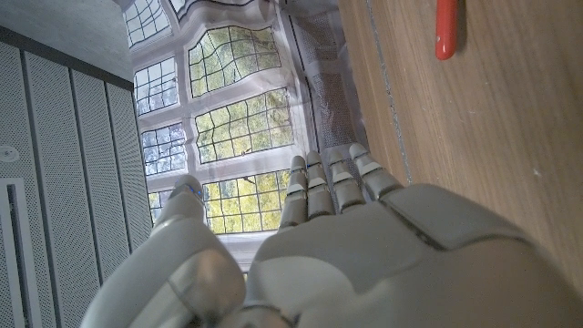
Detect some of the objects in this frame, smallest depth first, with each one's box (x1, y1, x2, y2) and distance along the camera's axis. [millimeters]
- red pen: [435, 0, 457, 60]; 163 mm
- leaded glass window: [195, 88, 293, 163]; 624 mm
- leaded glass window: [203, 170, 289, 234]; 636 mm
- leaded glass window: [189, 26, 281, 97]; 641 mm
- leaded glass window: [134, 57, 178, 115]; 768 mm
- leaded glass window: [142, 123, 186, 175]; 774 mm
- leaded glass window: [124, 0, 169, 46]; 801 mm

